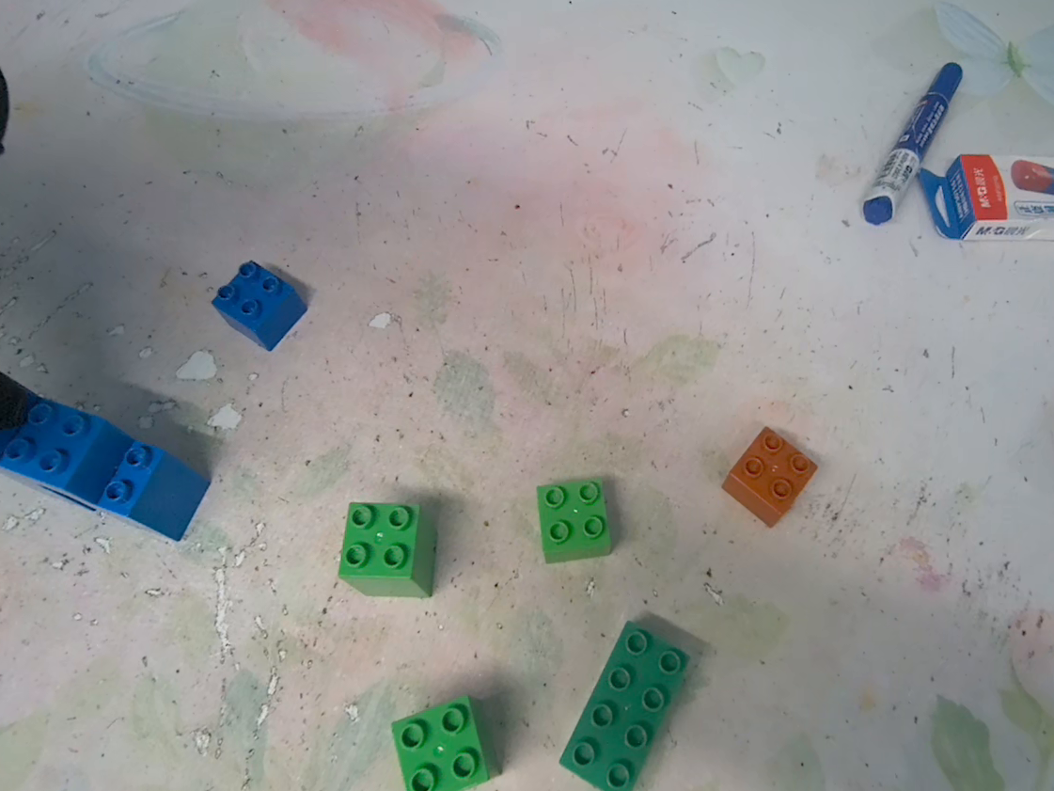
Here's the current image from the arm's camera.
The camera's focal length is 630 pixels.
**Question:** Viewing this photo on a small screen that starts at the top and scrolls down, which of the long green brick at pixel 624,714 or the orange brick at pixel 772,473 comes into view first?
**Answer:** the orange brick

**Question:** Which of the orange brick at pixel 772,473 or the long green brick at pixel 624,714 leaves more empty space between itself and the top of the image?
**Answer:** the long green brick

